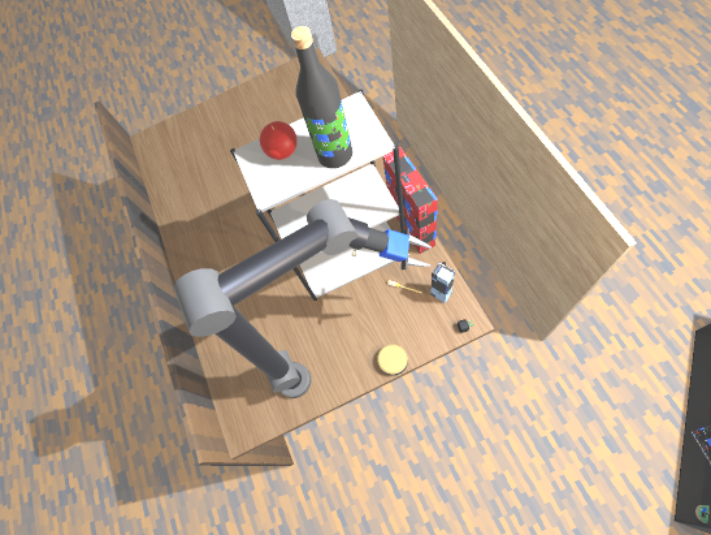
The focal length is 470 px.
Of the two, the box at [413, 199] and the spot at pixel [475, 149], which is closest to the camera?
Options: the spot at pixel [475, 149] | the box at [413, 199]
the box at [413, 199]
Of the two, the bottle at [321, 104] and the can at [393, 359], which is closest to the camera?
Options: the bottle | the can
the bottle
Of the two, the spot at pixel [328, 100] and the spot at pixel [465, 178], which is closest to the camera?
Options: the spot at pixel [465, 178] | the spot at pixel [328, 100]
the spot at pixel [328, 100]
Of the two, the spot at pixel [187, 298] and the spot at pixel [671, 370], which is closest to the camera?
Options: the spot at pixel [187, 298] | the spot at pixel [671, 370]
the spot at pixel [187, 298]
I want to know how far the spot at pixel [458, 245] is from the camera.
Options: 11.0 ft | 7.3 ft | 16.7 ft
7.3 ft
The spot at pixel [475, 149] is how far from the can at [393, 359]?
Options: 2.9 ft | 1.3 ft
2.9 ft
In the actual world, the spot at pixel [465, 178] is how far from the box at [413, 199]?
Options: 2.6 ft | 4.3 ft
2.6 ft
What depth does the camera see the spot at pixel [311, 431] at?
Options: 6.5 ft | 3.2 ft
6.5 ft
